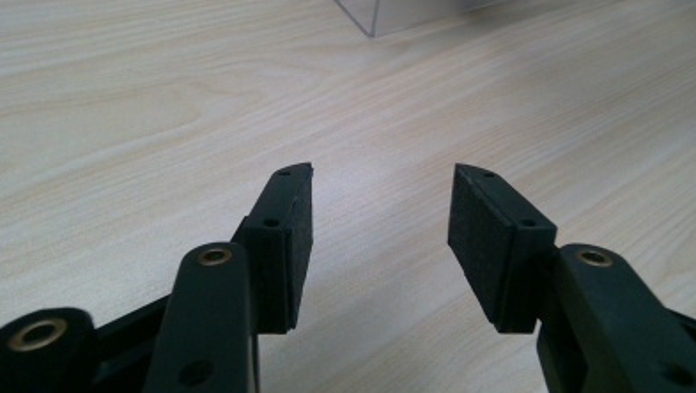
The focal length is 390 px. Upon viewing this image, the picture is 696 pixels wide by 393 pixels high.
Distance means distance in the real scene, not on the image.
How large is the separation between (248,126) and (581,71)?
0.20 metres

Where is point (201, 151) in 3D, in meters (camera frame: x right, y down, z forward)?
(-0.064, -0.020, 0.168)

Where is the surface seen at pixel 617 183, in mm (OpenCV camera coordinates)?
(135, -7, 187)

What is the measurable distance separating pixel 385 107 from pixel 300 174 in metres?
0.11

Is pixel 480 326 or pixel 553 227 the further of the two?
pixel 480 326

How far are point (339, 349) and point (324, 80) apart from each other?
133 millimetres

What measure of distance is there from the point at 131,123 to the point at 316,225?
9.6 centimetres

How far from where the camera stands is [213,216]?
153mm

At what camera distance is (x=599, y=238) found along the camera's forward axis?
0.553 feet

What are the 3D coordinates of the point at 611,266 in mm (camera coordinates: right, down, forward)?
(48, 13, 69)

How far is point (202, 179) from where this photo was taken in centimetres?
16.1

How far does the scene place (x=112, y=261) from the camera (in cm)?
13.9

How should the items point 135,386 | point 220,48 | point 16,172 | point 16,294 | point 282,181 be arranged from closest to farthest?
point 135,386, point 282,181, point 16,294, point 16,172, point 220,48

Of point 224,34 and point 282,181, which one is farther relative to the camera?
point 224,34

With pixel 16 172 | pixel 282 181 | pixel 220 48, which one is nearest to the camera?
pixel 282 181

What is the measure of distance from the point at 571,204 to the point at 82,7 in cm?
27.1

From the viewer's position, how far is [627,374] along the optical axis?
0.05 meters

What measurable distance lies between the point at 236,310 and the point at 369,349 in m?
0.08

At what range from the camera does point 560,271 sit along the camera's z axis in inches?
2.82

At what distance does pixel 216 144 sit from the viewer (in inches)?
6.76

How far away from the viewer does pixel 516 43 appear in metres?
0.24

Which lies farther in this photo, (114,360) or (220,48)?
(220,48)

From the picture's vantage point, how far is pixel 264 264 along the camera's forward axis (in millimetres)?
80
